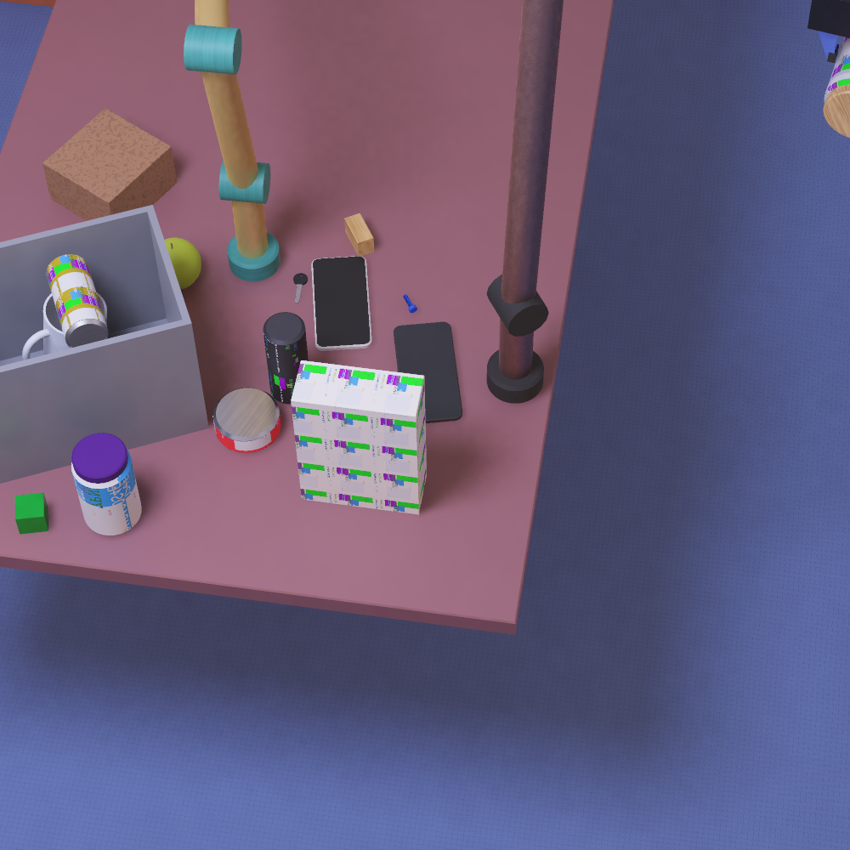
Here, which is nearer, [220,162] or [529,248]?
[529,248]

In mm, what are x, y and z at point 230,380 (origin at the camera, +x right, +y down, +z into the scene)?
(-255, -59, 2849)

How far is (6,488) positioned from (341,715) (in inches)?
30.04

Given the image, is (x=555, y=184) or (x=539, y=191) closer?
(x=539, y=191)

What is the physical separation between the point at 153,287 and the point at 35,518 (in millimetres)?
359

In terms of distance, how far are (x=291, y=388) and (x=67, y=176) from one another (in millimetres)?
461

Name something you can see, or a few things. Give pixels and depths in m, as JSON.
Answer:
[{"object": "box", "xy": [110, 168], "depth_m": 2.965}, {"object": "block", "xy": [359, 235], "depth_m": 2.952}]

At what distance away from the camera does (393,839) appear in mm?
3174

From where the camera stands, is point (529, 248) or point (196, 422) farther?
point (196, 422)

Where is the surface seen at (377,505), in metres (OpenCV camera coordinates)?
(-0.059, 0.101, 2.720)

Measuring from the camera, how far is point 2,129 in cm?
400.3

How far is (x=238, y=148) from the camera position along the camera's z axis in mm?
2710

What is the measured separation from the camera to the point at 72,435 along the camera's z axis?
2.727 metres

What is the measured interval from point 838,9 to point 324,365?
73.7 cm

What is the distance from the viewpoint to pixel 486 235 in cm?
298.7

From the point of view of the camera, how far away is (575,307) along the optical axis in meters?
3.742

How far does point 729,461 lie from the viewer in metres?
3.551

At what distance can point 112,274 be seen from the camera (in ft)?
9.194
